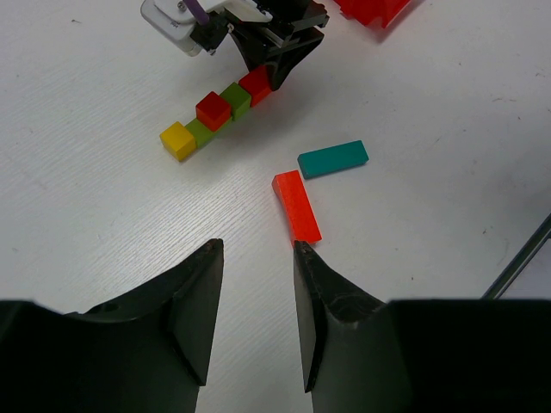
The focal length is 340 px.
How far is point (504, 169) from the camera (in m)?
0.413
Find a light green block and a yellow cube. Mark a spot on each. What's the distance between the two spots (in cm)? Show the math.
Light green block: at (234, 95), depth ≈ 35.5 cm
Yellow cube: at (178, 141), depth ≈ 33.3 cm
Gap in the image plane ≈ 7.5 cm
Depth gap = 35.5 - 33.3 = 2.2 cm
Straight-line distance = √(gap in the image plane² + depth gap²) = √(7.5² + 2.2²) = 7.8 cm
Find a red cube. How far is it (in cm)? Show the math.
Position in the image: (213, 109)
Edge pixels: (202, 100), (225, 123)
Apparent span = √((225 - 202)² + (123 - 100)²) = 33 px
Physical span ≈ 3.1 cm
Distance from the camera = focal length × physical span / apparent span = 340 × 3.1 / 33 = 31.9 cm
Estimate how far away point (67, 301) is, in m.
0.304
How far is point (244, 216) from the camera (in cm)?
34.9
